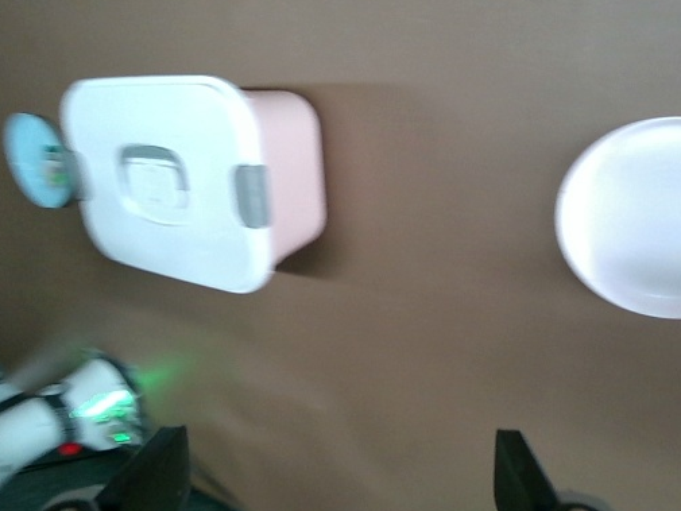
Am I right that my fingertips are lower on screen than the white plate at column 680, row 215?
Yes.
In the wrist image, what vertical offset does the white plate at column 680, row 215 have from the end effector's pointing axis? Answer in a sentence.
Looking through the wrist camera, the vertical separation between the gripper's forward line and the white plate at column 680, row 215 is 5.7 cm up.
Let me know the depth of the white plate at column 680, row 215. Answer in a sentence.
Along the camera's viewing axis, the white plate at column 680, row 215 is 46.7 cm out.
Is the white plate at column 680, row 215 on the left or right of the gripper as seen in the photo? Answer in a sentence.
To reach the white plate at column 680, row 215, the hand has to go right.
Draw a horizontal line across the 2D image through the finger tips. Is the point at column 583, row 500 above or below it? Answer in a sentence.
In the 2D image, the point at column 583, row 500 is below the finger tips.
